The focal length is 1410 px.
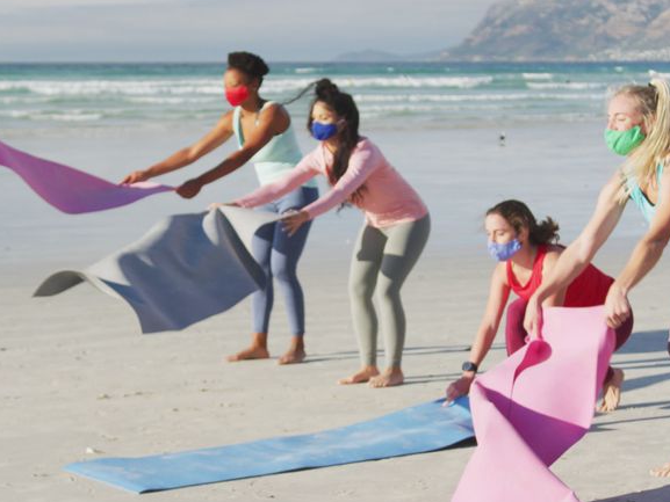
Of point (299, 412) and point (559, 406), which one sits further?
point (299, 412)

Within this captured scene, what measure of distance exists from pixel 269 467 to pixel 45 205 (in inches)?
405

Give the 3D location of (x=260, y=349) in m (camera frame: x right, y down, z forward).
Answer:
(-0.44, 0.58, 8.33)

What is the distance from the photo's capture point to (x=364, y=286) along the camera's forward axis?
303 inches

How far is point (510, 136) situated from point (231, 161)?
67.7 ft

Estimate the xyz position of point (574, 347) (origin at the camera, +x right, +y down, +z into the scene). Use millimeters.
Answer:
(883, 356, 5182)

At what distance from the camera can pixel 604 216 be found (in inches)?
201

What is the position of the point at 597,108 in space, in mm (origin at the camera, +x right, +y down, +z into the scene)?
(7344, -3996, 39406)

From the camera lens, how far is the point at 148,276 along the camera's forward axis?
23.4 feet

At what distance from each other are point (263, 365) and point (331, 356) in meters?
0.48

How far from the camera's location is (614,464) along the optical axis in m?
5.77

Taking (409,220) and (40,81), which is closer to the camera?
(409,220)

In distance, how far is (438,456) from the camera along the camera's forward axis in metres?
5.95

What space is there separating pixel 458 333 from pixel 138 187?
7.63 ft

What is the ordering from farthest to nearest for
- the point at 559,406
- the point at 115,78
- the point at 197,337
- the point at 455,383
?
the point at 115,78 > the point at 197,337 > the point at 455,383 > the point at 559,406

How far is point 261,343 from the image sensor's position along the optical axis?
835cm

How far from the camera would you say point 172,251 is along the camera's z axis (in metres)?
7.36

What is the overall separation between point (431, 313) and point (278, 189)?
2320mm

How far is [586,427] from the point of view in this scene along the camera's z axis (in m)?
5.00

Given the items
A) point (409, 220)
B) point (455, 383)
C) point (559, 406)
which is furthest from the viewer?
point (409, 220)

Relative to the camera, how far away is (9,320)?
9.36 meters

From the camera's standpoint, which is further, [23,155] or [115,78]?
[115,78]

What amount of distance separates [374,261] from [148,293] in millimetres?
1309
